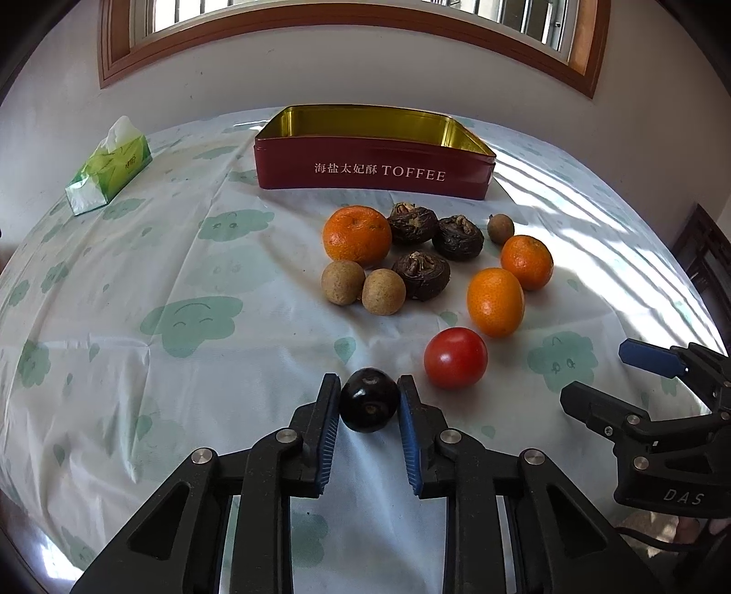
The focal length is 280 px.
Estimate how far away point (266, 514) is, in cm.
4.5
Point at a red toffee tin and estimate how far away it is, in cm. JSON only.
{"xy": [374, 147], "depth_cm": 21.6}
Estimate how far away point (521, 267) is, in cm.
16.8
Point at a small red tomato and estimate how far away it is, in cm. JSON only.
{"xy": [455, 357], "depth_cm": 11.7}
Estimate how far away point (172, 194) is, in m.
0.235
